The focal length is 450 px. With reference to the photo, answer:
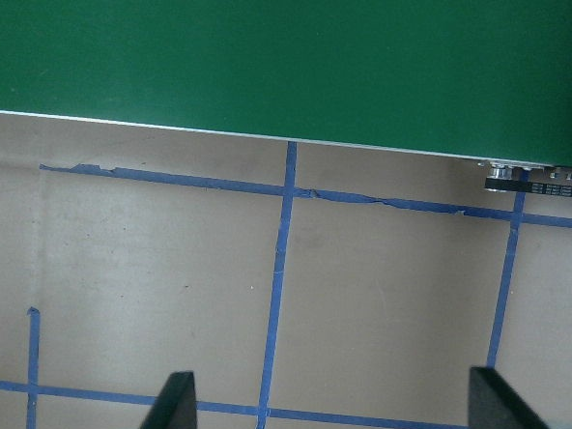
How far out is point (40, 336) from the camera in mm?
472

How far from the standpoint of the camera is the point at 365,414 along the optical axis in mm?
479

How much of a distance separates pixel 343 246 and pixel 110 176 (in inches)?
9.63

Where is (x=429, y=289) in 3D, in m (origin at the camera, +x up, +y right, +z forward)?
(-0.078, 0.150, 0.462)

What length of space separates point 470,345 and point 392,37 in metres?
0.322

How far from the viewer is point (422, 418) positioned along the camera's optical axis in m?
0.479

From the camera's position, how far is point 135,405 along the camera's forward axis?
1.577ft

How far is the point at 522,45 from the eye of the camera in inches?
14.33

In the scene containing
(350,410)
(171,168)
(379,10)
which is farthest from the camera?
(350,410)

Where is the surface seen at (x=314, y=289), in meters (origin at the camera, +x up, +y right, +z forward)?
(-0.078, 0.030, 0.463)

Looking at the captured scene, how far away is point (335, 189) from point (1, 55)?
1.024 feet

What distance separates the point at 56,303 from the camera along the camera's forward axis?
1.535ft

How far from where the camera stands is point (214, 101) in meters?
0.370

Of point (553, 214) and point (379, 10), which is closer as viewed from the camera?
point (379, 10)

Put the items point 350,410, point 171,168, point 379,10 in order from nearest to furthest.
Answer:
point 379,10, point 171,168, point 350,410

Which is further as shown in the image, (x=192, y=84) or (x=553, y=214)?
(x=553, y=214)

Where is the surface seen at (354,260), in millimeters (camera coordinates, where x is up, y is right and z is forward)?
(-47, 70, 459)

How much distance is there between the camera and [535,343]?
0.467m

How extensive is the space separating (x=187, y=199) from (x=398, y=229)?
216 mm

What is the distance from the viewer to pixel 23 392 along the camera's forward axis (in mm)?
480

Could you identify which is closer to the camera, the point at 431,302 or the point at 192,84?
the point at 192,84

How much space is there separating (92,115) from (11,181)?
0.488 feet

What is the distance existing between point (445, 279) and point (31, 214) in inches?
16.85
